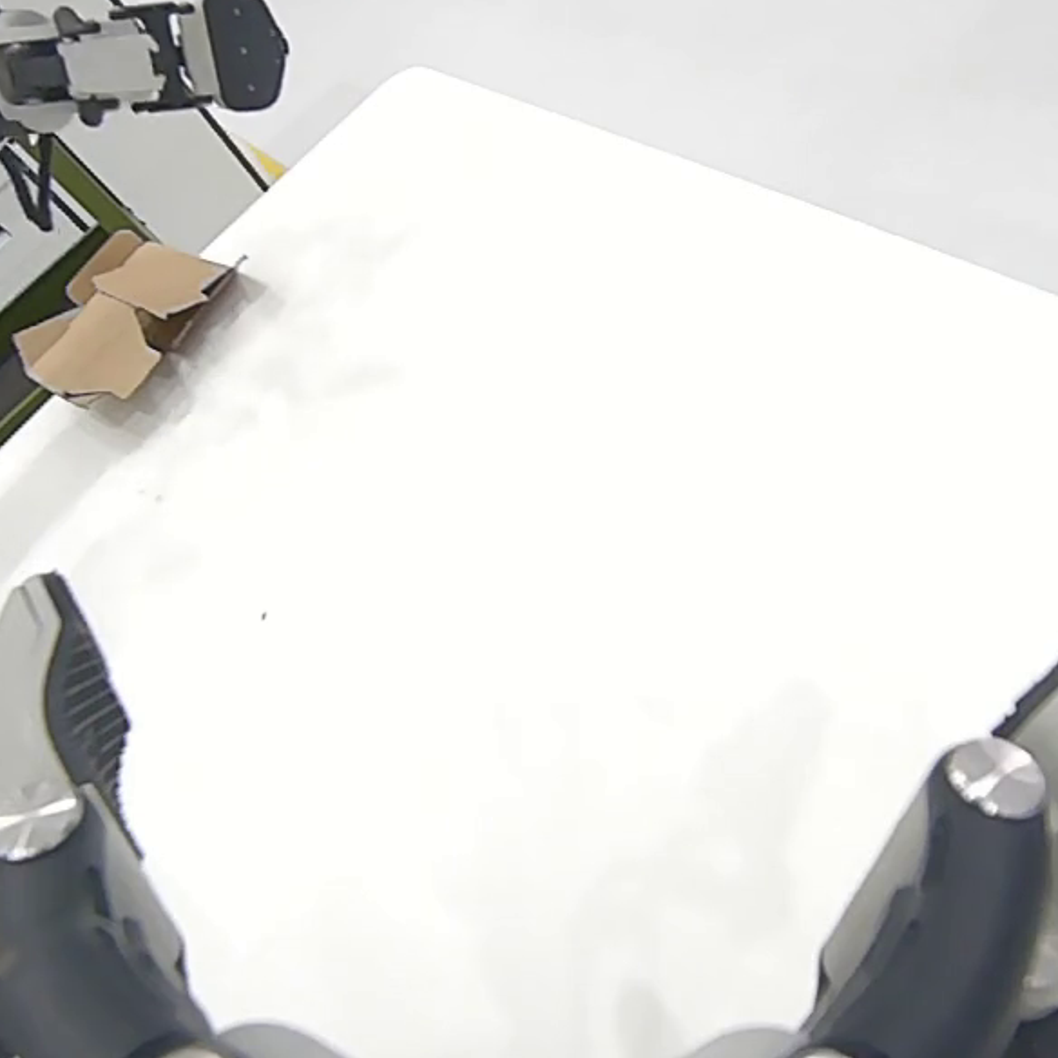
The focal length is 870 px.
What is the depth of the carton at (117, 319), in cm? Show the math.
Physical span: about 13.0 cm
Endpoints: (50, 388), (182, 254)
Apparent span = sqrt((182 - 50)^2 + (388 - 254)^2) = 188 px
Distance = focal length * physical span / apparent span = 870 * 13.0 / 188 = 60.2 cm
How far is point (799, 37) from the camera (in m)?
1.573
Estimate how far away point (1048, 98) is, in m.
1.239
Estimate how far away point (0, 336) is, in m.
1.075
